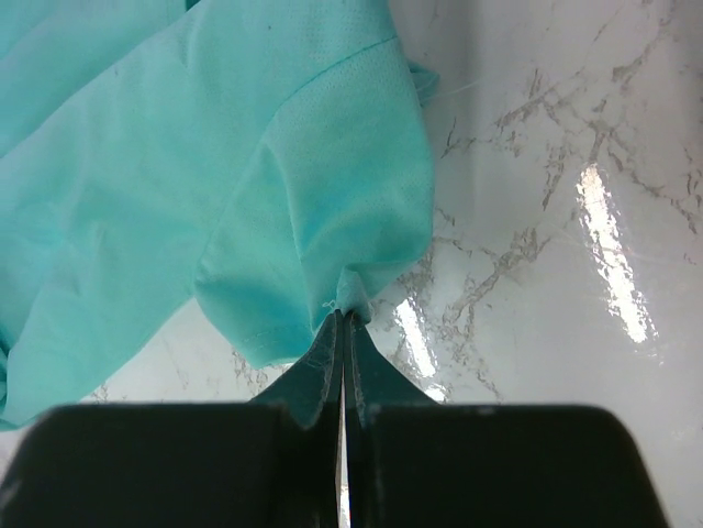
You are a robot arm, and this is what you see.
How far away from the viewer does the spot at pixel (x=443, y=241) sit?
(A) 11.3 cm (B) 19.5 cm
B
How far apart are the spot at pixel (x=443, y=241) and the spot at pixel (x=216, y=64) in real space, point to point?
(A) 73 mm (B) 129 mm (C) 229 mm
B
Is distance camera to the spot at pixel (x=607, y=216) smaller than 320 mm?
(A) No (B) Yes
B
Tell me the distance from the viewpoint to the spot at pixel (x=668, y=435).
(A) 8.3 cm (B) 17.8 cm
B
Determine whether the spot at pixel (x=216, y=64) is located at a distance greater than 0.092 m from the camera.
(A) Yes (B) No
A
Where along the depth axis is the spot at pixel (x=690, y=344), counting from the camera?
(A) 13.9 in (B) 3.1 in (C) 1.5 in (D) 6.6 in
D
